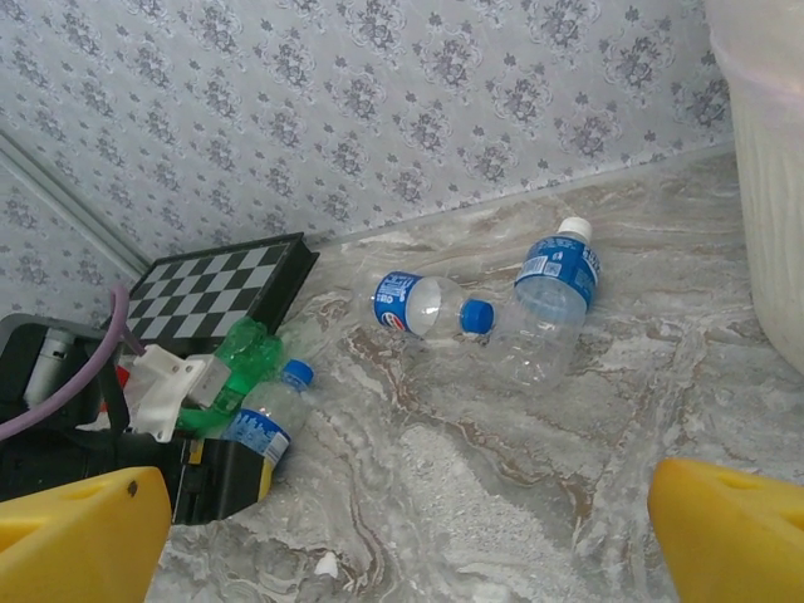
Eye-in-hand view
**Question:** From the camera's view, which way, left or right, would the white cap at (575, 225) need to slide to meet the gripper?
1) left 2) right
**Answer:** 1) left

**Question:** To slide the white-capped bottle at (534, 338) away from the centre of the photo, which side of it should you push on, left or right?
1) right 2) left
**Answer:** 2) left

**Question:** If a gradient fades the image to black at its bottom edge, which of the white-capped bottle at (534, 338) or the white cap at (575, 225) would be dimmed more?
1) the white-capped bottle 2) the white cap
**Answer:** 1) the white-capped bottle

